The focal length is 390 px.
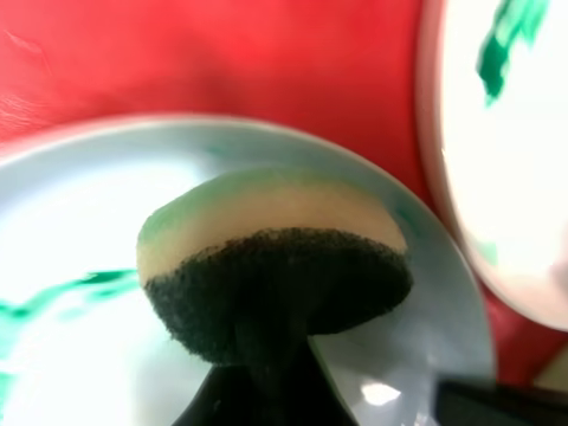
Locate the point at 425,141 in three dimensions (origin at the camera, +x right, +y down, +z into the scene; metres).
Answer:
(0.044, -0.022, 0.120)

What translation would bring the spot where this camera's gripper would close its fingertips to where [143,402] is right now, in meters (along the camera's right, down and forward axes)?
(-0.036, 0.021, 0.014)

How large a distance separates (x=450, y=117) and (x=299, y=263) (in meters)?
0.073

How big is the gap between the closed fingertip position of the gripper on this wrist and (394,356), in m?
0.053

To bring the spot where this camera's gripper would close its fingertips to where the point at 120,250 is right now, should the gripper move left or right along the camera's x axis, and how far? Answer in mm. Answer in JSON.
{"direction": "left", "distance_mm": 37}

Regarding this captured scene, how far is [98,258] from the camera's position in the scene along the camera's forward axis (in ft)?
0.310

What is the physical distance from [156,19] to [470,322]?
0.128m

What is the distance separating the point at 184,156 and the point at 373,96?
5.9cm

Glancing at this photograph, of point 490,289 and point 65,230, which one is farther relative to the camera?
point 490,289

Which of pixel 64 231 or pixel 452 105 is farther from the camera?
pixel 452 105

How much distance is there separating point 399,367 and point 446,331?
1.9cm

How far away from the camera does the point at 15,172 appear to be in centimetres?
8.6

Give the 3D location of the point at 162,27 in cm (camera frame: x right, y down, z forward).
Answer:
(-3.0, -4.5, 9.3)

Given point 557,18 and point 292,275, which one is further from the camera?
point 557,18

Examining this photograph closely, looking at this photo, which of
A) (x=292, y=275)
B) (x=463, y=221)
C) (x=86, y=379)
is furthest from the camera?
(x=463, y=221)

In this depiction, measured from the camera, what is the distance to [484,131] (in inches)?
4.78

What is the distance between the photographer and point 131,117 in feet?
0.309

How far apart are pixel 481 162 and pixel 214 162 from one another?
8.6 cm

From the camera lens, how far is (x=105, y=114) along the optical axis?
0.092 meters

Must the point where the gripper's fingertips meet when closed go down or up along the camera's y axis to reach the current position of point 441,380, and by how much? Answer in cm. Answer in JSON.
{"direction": "down", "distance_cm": 2.1}

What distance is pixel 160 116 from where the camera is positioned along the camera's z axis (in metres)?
0.096

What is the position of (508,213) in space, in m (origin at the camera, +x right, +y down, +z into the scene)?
(0.077, 0.000, 0.135)

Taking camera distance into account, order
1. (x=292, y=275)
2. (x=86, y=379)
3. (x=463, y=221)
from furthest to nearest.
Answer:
1. (x=463, y=221)
2. (x=86, y=379)
3. (x=292, y=275)

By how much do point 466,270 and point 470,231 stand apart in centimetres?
1.4

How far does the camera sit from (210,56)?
98 millimetres

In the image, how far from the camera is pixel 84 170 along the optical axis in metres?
0.088

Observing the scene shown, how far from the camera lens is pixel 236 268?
7.3cm
